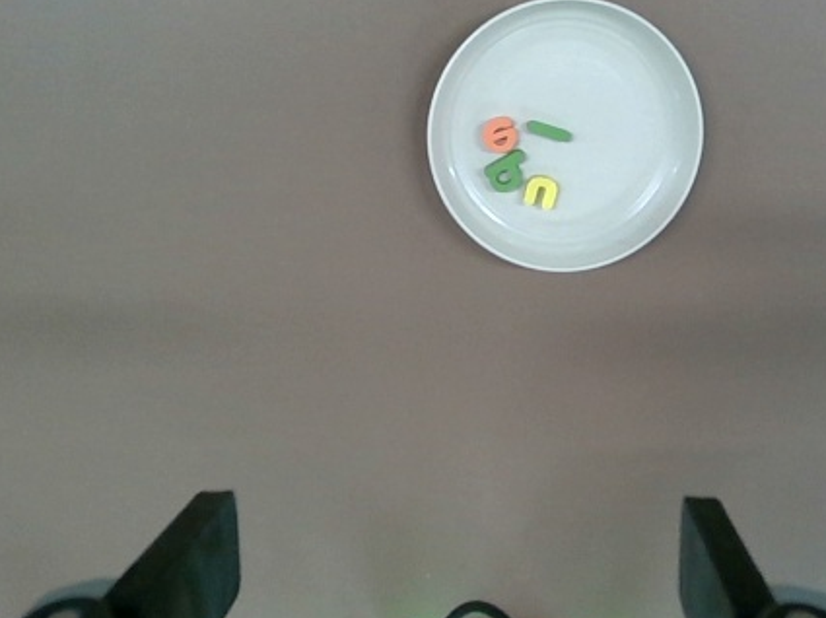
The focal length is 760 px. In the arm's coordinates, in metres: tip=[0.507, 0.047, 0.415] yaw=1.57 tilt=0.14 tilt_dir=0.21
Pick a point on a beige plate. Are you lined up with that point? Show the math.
Beige plate: at (624, 187)
Spot straight below the gripper: (478, 181)
Offset right in the image ≈ 0.111 m
Offset up in the image ≈ -0.008 m
Image right, in the arm's axes = (cos(yaw), sin(yaw)) = (cos(1.57), sin(1.57)) = (0.001, 1.000)
Image up, in the arm's axes = (-sin(yaw), cos(yaw)) = (-1.000, 0.001)
Move = offset right * image right + offset up * image up = 0.111 * (0.001, 1.000) + (-0.008) * (-1.000, 0.001) = (0.008, 0.111) m
New position = tip + move = (0.507, 0.047) + (0.008, 0.111) = (0.515, 0.158) m
Length of the move = sqrt(0.008^2 + 0.111^2) = 0.111 m
Lined up (within 0.02 m)? 0.111 >= 0.02, so no
